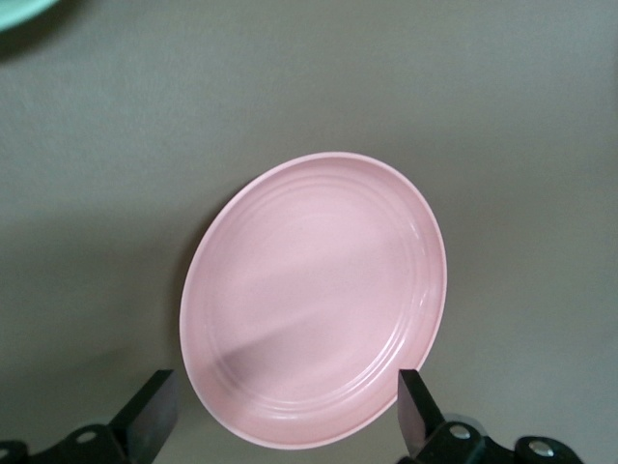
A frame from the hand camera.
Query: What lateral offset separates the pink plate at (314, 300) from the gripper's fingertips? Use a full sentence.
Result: In the left-right direction, the pink plate at (314, 300) is displaced from the claw by 1.2 cm to the right.
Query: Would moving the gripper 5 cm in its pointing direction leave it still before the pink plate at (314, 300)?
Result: yes
